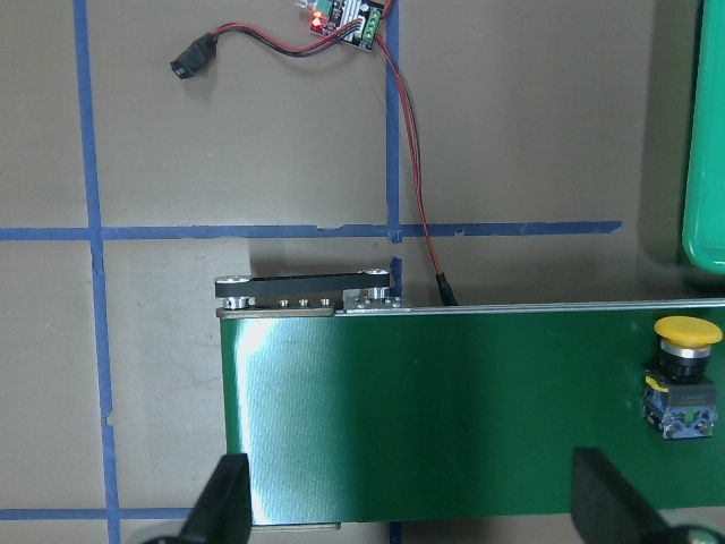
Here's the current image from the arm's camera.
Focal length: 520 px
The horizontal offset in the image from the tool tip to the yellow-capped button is 20.5 cm to the right.
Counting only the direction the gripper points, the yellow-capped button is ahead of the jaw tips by 18.6 cm.
